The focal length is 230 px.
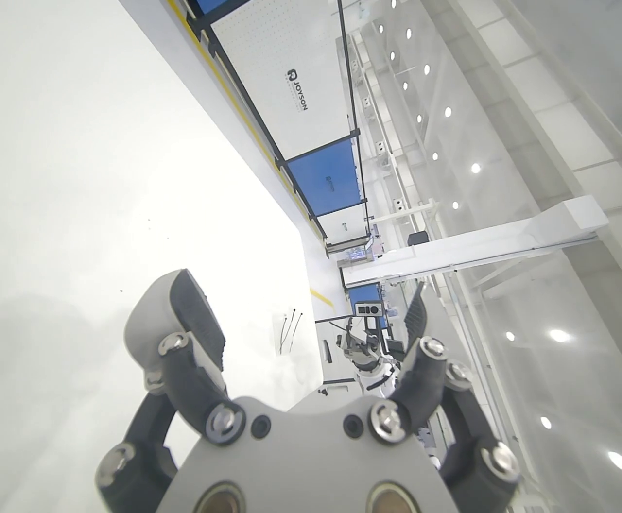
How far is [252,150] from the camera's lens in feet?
7.083

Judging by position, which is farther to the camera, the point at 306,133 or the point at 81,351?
the point at 306,133

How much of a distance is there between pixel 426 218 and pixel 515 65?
2725 millimetres

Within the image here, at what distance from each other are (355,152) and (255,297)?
2.783 metres

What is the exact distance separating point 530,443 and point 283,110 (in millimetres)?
5986

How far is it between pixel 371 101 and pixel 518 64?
112.06 inches

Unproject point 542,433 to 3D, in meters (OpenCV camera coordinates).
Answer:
(3.659, 2.477, 3.123)

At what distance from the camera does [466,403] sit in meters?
0.071

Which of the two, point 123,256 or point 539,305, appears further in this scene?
point 539,305

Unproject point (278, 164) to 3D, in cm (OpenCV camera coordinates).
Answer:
(-32.7, -133.2, 273.6)

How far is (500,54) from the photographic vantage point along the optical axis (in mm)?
2812

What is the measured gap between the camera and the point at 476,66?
10.759ft

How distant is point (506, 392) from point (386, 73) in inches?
280.25

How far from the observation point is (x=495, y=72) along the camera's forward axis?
3015 mm

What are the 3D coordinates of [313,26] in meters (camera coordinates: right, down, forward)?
(0.065, -1.824, 1.589)

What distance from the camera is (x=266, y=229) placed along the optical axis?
597 millimetres

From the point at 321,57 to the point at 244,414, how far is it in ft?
8.147

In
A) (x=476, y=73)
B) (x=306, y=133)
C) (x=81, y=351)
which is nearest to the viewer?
(x=81, y=351)

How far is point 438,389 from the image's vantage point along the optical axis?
2.66 inches

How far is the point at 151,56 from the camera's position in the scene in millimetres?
309

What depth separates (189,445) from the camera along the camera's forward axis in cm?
24.3

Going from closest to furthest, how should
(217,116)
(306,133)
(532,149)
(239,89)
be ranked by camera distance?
(217,116) < (239,89) < (306,133) < (532,149)

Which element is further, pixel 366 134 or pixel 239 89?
pixel 366 134
